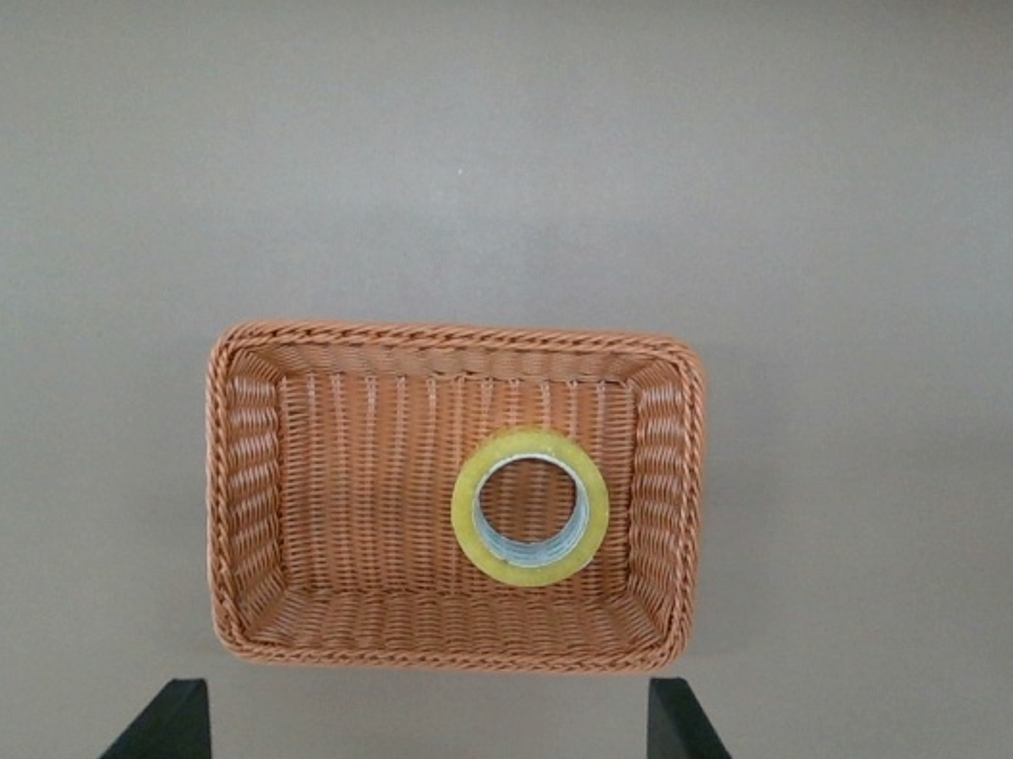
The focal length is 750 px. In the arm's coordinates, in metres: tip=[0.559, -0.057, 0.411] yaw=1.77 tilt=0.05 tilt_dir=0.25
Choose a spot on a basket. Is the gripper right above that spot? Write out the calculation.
Basket: pixel (453, 336)
Spot straight below the gripper: (463, 421)
Error right in the picture: about -0.005 m
Error up in the picture: about 0.067 m
Picture right, in the arm's axes = (cos(yaw), sin(yaw)) = (cos(1.77), sin(1.77)) = (-0.198, 0.980)
Picture up, in the arm's axes = (-sin(yaw), cos(yaw)) = (-0.980, -0.198)
Move = error right * picture right + error up * picture up = -0.005 * (-0.198, 0.980) + 0.067 * (-0.980, -0.198) = (-0.065, -0.018) m
Goal = tip + move = (0.559, -0.057) + (-0.065, -0.018) = (0.494, -0.075) m
Distance to move = sqrt((-0.065)^2 + (-0.018)^2) = 0.067 m
Lined up (within 0.02 m)? 0.067 >= 0.02, so no
